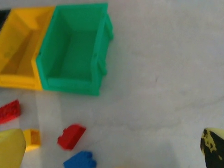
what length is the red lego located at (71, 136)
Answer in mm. About 47 millimeters.
